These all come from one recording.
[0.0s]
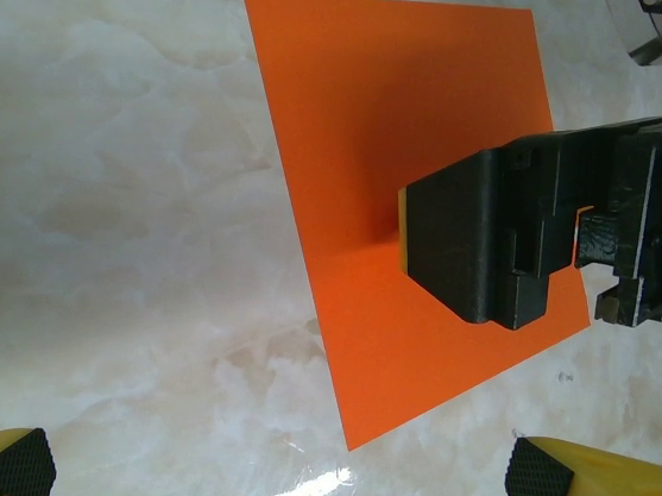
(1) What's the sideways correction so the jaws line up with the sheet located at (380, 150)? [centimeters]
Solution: 4.7 cm right.
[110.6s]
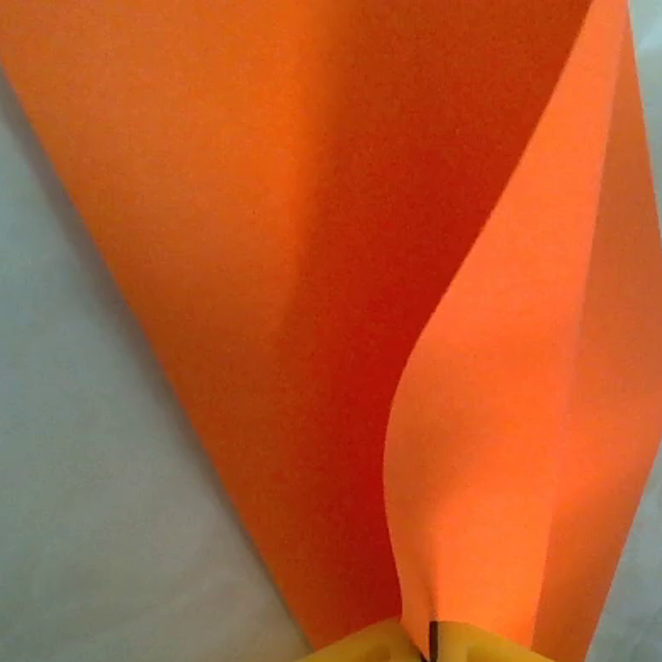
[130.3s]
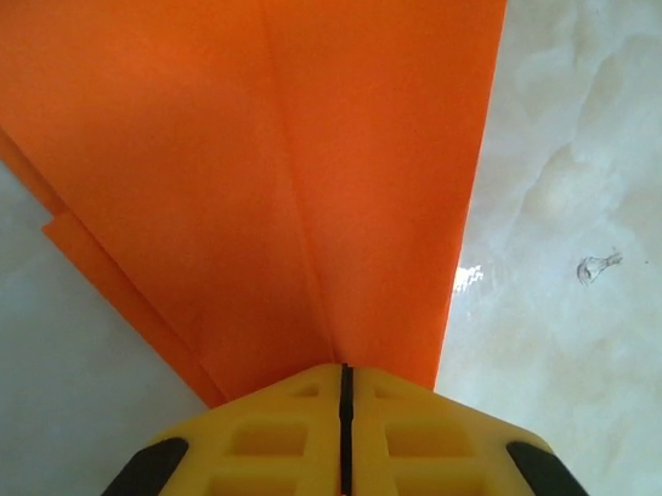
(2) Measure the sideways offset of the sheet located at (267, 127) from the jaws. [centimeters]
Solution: 1.4 cm left.
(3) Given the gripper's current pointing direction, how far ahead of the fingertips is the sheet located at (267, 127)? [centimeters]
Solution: 1.3 cm.
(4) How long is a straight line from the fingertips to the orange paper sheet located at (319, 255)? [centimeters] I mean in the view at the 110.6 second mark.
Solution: 5.7 cm.
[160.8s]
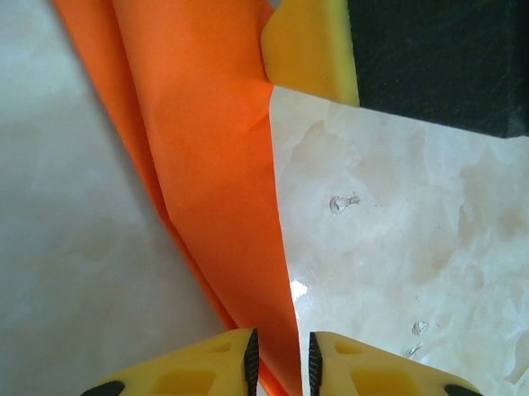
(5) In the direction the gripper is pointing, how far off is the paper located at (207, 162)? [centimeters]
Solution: 3.0 cm.
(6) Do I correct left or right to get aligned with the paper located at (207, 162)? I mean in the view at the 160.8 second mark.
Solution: Left.
